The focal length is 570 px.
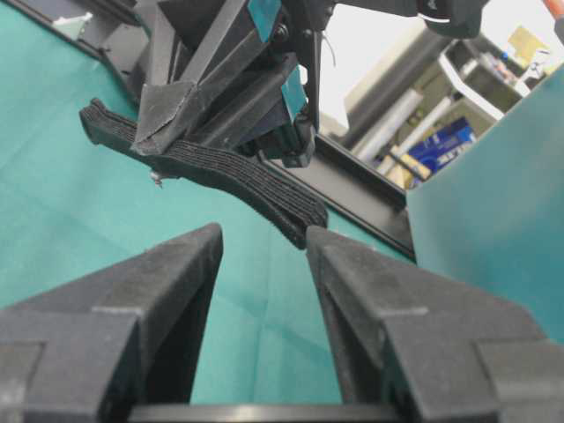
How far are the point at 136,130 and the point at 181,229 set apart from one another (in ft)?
0.964

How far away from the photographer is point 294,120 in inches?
11.92

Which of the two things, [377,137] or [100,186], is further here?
[377,137]

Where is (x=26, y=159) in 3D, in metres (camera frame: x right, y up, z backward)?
(-0.202, 0.048, -0.458)

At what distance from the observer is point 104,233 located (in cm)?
45.3

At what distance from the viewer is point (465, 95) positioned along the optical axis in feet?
7.689

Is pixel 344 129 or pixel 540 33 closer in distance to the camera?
pixel 344 129

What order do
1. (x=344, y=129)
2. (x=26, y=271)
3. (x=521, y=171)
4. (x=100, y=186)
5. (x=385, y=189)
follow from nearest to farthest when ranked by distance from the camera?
1. (x=26, y=271)
2. (x=100, y=186)
3. (x=521, y=171)
4. (x=385, y=189)
5. (x=344, y=129)

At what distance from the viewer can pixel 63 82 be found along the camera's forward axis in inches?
22.21

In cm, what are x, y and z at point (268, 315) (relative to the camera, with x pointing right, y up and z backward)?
(-0.9, -8.6, -50.6)

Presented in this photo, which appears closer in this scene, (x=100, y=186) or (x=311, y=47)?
(x=311, y=47)

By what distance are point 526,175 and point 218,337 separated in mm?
431

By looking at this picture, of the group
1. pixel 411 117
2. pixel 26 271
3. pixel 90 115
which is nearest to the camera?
pixel 90 115

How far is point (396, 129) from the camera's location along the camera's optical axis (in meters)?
2.976

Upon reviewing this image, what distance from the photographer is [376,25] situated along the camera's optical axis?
2.668 m

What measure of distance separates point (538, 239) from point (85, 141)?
0.463 metres

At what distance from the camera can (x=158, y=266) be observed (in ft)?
0.333

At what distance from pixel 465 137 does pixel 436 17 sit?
2532 millimetres

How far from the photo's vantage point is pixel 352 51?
9.026 ft

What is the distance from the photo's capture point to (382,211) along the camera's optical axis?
833mm

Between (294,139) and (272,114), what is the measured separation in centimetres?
3.9

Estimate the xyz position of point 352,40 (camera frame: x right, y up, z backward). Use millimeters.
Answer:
(352, 850, -2708)

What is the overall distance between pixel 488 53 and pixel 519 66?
193mm
